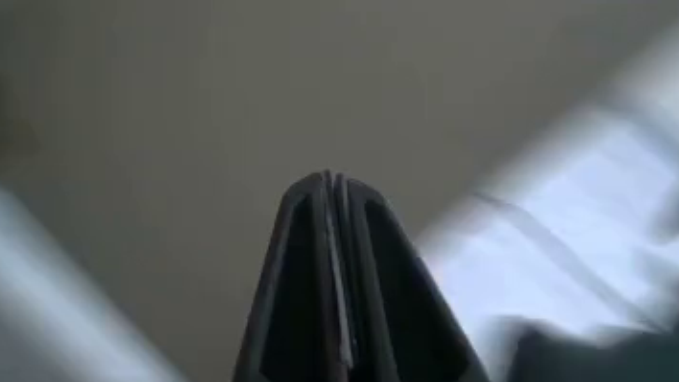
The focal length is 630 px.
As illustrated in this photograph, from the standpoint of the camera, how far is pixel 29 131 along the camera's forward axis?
1.861 ft

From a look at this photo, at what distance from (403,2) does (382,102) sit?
0.073m

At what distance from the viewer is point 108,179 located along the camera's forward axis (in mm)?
586

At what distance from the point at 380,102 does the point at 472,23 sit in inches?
3.38

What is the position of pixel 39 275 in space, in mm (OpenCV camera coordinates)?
(-358, 100, 714)

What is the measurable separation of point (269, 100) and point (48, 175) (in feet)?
0.844

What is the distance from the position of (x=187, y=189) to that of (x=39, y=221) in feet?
0.632

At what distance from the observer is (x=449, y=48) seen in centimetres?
43.0

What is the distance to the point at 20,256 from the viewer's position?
0.709 meters

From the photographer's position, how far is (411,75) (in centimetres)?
44.9

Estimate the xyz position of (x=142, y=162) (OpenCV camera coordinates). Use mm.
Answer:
(-181, -26, 565)

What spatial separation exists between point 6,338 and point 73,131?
28.6 centimetres

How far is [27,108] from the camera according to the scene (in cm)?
55.2

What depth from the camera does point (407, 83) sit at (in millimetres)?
452

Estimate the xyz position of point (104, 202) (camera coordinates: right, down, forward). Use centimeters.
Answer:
(-23.4, 1.1, 60.5)

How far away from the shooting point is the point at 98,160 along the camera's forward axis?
1.880 feet

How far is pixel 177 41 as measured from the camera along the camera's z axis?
0.488m
